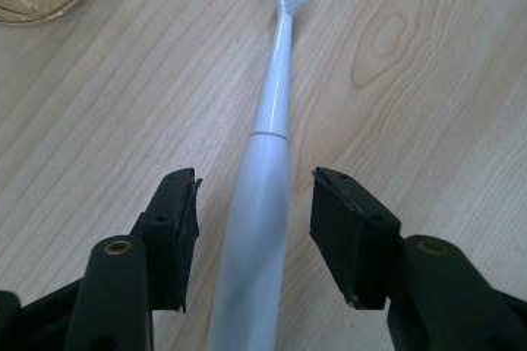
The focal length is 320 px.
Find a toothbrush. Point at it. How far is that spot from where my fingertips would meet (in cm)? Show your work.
Where the fingertips would meet: at (248, 196), depth ≈ 11.4 cm
Toothbrush: at (261, 212), depth ≈ 11.9 cm
Ahead = object depth - fingertip depth = 11.9 - 11.4 = 0.5 cm
Right of the fingertips ≈ 0.5 cm
Down from the fingertips ≈ 0.6 cm
Straight-line distance = √(ahead² + right² + down²) = √(0.5² + 0.5² + 0.6²) = 0.9 cm
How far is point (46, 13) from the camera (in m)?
0.153
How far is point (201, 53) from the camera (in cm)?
15.2
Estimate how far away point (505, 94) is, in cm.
14.7
